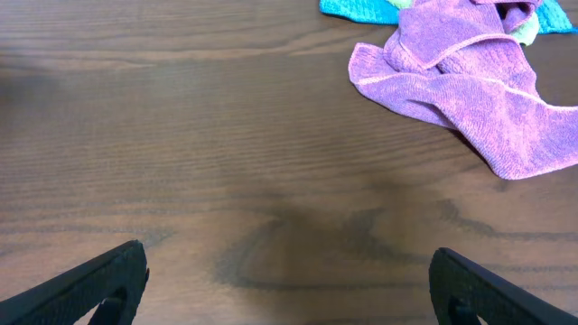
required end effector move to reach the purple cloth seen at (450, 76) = 13.4 cm right, 3.5 cm up, 17.7 cm forward.
